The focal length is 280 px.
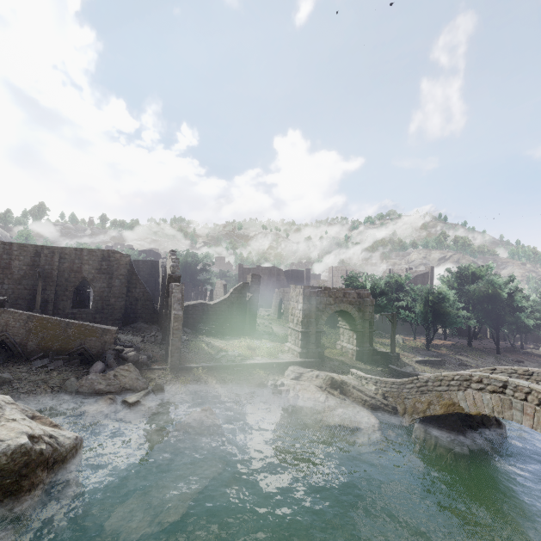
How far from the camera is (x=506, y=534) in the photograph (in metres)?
9.72

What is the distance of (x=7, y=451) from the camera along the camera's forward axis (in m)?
7.36

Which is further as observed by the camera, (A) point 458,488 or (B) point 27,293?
(B) point 27,293

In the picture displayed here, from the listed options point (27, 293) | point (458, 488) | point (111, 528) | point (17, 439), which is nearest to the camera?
point (17, 439)

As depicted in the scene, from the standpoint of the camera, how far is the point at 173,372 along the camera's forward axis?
59.6 feet

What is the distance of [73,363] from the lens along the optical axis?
658 inches

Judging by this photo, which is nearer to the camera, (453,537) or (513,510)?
(453,537)

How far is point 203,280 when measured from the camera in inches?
2375

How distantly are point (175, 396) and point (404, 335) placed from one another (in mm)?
43014

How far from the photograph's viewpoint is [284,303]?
1971 inches

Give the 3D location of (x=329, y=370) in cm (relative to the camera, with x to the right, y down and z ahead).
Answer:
(471, 795, 2171)

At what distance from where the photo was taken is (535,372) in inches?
528

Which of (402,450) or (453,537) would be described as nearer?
(453,537)

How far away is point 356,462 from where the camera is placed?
13104 mm

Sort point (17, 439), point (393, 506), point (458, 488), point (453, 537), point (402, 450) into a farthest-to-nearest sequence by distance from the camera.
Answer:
point (402, 450) → point (458, 488) → point (393, 506) → point (453, 537) → point (17, 439)

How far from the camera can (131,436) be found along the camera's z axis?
42.5 ft

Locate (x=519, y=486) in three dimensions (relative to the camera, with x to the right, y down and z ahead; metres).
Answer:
(11.26, 9.81, 12.38)

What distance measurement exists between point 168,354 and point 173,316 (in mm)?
3023

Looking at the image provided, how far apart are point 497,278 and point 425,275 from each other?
16806mm

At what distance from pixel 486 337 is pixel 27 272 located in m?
78.8

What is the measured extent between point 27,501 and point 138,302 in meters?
21.1

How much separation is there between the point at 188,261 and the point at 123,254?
3363 centimetres

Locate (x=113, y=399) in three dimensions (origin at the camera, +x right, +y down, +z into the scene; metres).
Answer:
(-7.92, 6.58, 13.97)
